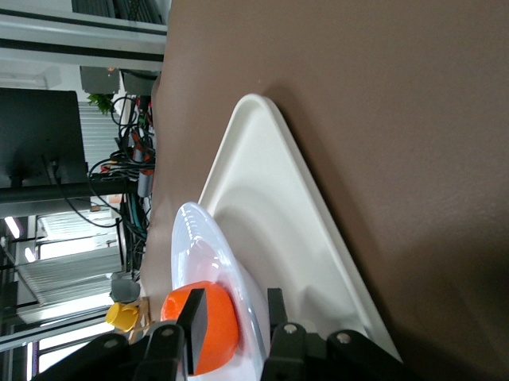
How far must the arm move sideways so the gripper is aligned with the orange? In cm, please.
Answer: Left: 1.2 centimetres
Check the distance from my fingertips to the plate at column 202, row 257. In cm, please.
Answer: 13.0 centimetres
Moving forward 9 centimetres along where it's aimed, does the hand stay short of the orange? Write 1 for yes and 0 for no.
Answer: 0
